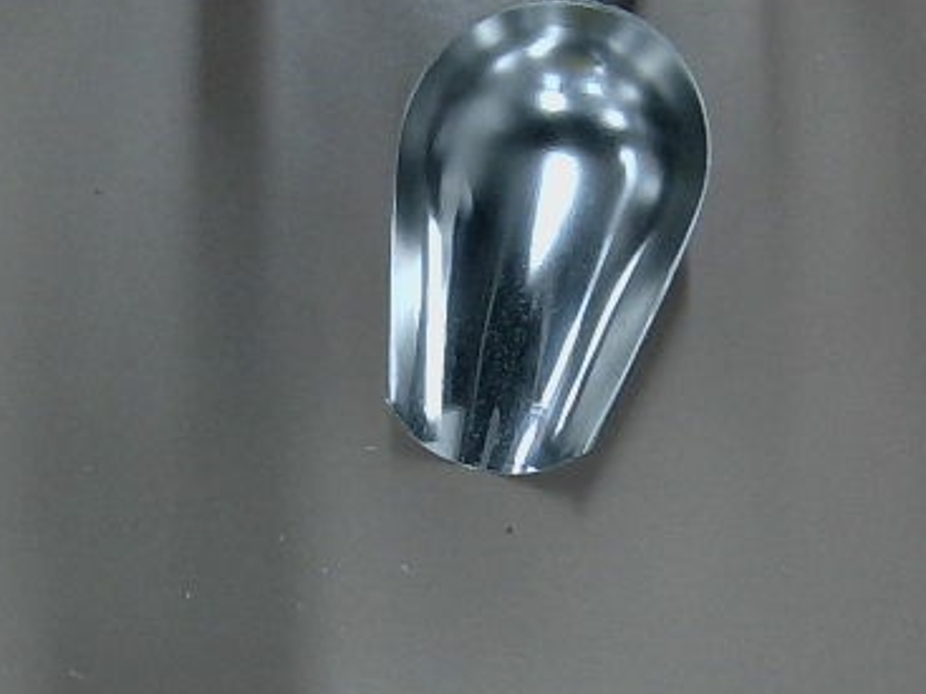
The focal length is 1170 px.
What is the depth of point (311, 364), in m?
0.40
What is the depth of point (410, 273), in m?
0.38
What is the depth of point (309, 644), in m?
0.40
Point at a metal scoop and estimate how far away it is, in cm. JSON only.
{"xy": [551, 155], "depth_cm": 37.8}
